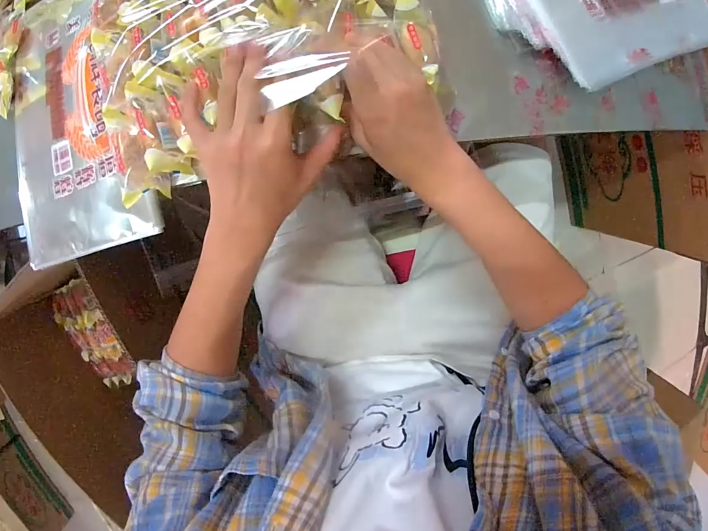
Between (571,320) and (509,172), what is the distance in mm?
236

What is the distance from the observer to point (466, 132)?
360 millimetres

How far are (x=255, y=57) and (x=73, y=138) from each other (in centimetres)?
28.0

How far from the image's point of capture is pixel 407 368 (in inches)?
16.64

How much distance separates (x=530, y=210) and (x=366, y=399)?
313 mm

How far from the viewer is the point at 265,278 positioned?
483mm

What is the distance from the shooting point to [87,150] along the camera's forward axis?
0.347 metres

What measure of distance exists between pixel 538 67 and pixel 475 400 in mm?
370

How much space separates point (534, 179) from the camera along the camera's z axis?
44.4 centimetres

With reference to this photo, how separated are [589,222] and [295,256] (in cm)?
87.9

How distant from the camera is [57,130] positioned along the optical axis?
33.9 cm

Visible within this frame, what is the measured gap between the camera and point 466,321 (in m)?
0.444

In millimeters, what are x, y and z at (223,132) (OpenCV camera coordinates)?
(-103, -103, 266)

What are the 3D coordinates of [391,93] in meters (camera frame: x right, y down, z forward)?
(0.029, -0.129, 0.261)

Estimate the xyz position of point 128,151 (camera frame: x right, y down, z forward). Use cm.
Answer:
(-22.7, -11.0, 31.1)

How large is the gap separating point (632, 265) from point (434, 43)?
1176 millimetres

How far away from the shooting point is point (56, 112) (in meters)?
0.335

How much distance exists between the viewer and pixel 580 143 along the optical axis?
2.858ft
